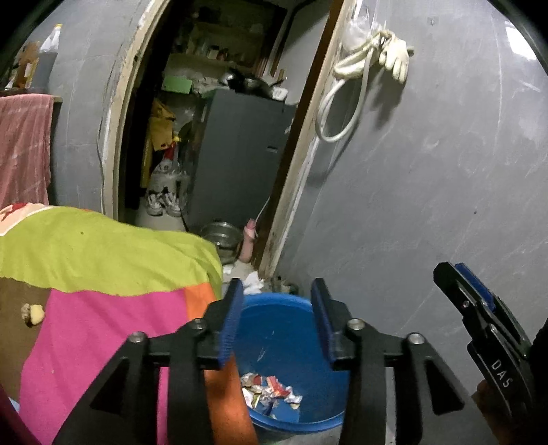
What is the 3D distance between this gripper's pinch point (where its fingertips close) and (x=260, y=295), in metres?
0.26

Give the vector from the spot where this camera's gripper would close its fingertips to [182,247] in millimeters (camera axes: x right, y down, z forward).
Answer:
(-118, -13, 119)

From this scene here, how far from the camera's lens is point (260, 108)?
37.54 inches

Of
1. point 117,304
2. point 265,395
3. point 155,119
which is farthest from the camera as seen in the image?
point 155,119

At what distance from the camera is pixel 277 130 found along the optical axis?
1.06 metres

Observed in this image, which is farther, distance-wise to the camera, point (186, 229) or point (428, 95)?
point (186, 229)

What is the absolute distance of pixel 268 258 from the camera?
1001 mm

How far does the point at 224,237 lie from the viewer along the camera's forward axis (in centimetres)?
107.2

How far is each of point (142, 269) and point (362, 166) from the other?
722 mm

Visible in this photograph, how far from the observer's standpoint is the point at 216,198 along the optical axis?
1.10 m

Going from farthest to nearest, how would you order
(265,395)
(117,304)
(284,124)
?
(284,124)
(265,395)
(117,304)

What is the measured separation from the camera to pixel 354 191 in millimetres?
715

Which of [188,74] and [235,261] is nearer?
[235,261]

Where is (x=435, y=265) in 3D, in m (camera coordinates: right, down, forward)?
(0.430, 0.093, 0.437)

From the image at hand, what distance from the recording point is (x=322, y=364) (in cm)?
38.0

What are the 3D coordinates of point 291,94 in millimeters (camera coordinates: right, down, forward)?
(107, -907, 1181)

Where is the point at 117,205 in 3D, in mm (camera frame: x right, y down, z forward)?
(-580, -95, 613)

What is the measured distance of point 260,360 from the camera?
16.86 inches

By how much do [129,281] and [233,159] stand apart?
960 millimetres

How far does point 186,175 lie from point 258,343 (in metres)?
1.13

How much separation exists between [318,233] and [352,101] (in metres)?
0.58

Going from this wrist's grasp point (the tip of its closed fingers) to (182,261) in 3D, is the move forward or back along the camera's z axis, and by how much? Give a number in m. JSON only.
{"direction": "forward", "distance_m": 0.079}

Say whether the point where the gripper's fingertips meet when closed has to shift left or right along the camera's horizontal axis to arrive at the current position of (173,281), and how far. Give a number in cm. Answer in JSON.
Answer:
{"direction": "left", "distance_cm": 10.0}

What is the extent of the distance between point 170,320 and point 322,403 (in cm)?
43.1

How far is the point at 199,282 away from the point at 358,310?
2.108ft

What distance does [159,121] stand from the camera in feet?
3.91

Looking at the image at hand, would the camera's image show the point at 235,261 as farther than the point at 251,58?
No
